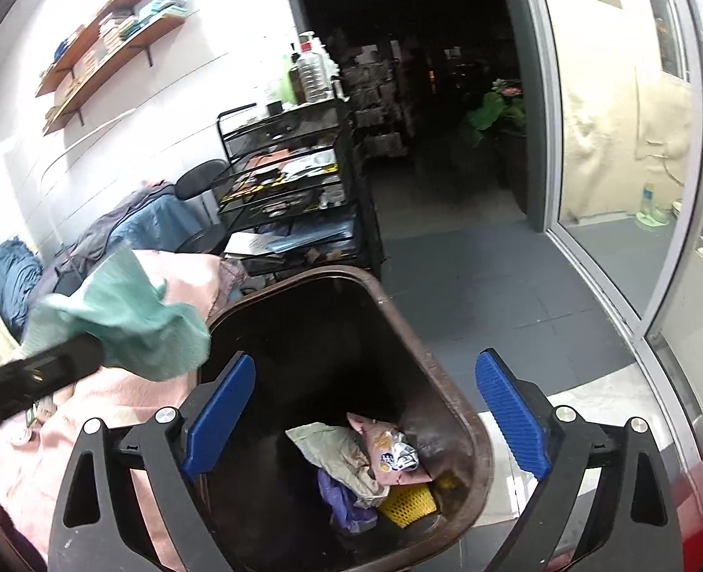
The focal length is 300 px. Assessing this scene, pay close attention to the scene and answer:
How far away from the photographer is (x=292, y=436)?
15.79 inches

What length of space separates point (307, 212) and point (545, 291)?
997 millimetres

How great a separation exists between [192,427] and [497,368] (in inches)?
3.96

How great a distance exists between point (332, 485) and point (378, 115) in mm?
3202

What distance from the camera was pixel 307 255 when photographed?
2.464 feet

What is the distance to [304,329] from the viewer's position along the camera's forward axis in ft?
1.196

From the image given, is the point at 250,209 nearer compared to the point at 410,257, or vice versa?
the point at 250,209

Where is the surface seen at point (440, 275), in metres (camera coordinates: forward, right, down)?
(1.308, 0.404, -0.046)

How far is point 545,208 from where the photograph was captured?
1229 millimetres

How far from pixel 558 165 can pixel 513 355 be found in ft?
3.020

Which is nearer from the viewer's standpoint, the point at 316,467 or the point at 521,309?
the point at 316,467

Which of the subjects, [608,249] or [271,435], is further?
[608,249]

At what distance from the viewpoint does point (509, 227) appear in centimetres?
146.8

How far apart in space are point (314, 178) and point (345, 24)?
2852 mm

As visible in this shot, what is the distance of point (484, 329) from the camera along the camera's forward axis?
100.1 cm

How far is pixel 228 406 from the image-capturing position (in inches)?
3.47

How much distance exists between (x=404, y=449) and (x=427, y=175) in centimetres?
240.5

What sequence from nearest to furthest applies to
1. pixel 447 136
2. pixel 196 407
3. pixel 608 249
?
pixel 196 407, pixel 608 249, pixel 447 136

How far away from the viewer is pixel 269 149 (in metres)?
0.704

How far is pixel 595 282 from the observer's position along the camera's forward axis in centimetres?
95.2

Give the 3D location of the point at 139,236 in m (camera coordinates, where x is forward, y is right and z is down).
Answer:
(0.926, -0.829, -0.180)

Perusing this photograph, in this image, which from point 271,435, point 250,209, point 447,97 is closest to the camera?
point 271,435

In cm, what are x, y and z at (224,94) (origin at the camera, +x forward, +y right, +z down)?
(102.1, -57.4, -83.6)
